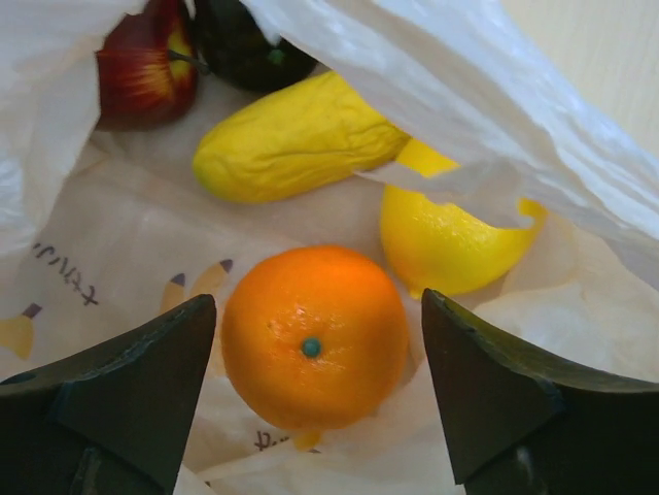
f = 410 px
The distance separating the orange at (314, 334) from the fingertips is 2.4 cm.
